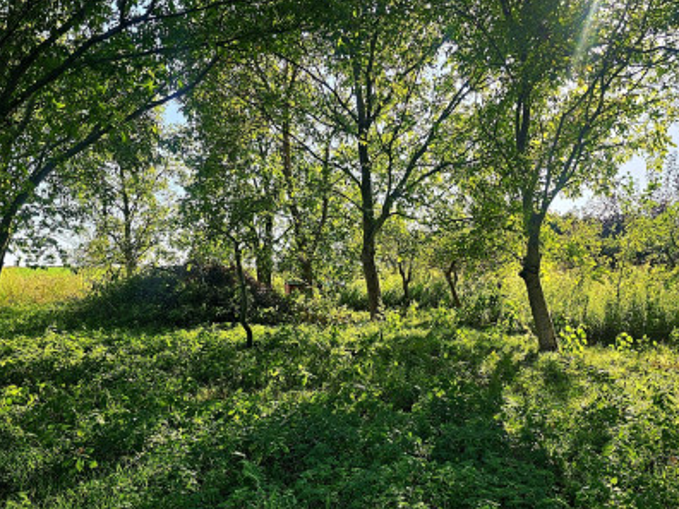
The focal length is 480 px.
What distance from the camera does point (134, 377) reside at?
7168 millimetres

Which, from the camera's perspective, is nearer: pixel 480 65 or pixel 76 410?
pixel 76 410

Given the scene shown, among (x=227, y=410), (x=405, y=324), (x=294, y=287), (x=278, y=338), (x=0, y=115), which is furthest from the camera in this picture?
(x=294, y=287)

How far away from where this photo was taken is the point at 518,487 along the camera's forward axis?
3890mm

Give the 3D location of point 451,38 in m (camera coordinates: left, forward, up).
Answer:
(-1.79, 8.13, 3.36)

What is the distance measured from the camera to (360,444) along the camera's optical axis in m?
4.70

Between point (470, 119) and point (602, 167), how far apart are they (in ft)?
12.3

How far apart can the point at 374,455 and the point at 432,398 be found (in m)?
1.75

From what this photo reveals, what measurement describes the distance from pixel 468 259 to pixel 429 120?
4723 mm

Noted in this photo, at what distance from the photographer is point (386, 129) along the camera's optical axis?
1388 cm

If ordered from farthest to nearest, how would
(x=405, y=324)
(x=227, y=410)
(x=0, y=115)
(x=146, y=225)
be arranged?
(x=146, y=225), (x=405, y=324), (x=0, y=115), (x=227, y=410)

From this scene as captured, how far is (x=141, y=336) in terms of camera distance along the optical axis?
1123 centimetres

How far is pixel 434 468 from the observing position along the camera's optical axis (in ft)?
13.7

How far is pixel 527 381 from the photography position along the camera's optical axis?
24.0ft

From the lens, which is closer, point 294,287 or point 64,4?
point 64,4

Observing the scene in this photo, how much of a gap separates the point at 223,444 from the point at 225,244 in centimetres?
560

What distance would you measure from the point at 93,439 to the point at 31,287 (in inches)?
881

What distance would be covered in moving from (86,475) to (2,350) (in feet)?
22.2

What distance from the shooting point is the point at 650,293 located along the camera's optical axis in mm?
13826

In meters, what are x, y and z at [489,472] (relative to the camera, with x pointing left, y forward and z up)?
(-1.41, 4.32, -2.06)

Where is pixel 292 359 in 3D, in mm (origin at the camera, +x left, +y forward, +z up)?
(829, 8362, -1886)

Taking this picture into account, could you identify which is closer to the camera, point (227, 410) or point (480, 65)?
point (227, 410)

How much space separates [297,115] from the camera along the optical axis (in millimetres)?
14850
